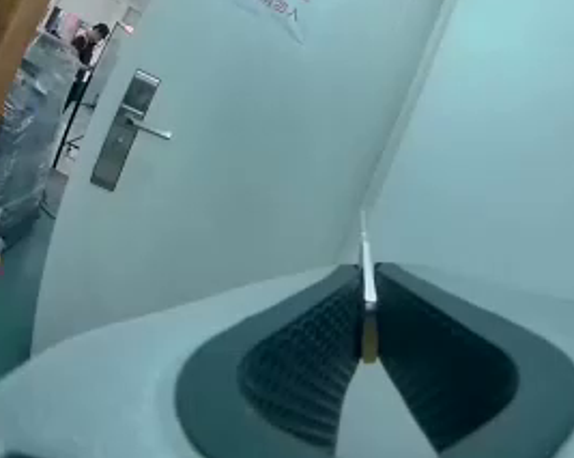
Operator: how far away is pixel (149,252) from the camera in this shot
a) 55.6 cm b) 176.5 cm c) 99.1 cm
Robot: c
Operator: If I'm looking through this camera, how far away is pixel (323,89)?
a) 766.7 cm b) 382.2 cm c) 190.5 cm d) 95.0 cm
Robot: d
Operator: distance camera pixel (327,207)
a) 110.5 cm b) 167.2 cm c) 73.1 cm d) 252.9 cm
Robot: a
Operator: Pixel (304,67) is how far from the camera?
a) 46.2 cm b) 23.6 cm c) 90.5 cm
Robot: c
